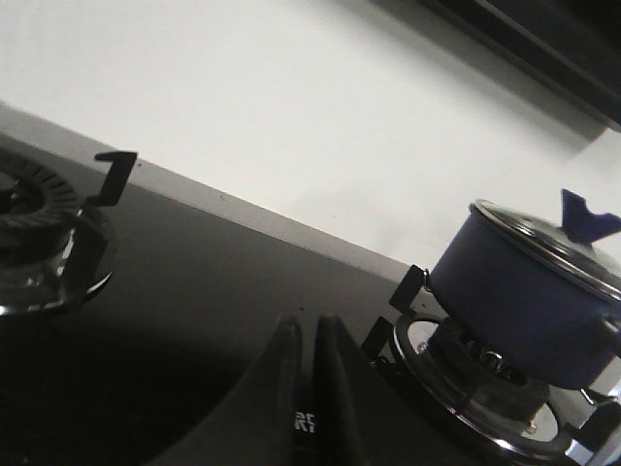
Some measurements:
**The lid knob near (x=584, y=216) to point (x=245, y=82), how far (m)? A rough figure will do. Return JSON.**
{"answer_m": 0.37}

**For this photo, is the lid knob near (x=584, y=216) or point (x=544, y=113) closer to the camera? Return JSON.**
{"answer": "lid knob near (x=584, y=216)"}

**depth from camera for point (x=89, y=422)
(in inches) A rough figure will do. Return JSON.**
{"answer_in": 9}

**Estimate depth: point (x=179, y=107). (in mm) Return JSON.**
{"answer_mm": 546}

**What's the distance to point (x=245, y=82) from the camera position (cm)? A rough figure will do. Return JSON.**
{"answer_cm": 55}

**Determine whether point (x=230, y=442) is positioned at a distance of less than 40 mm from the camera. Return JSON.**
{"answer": false}

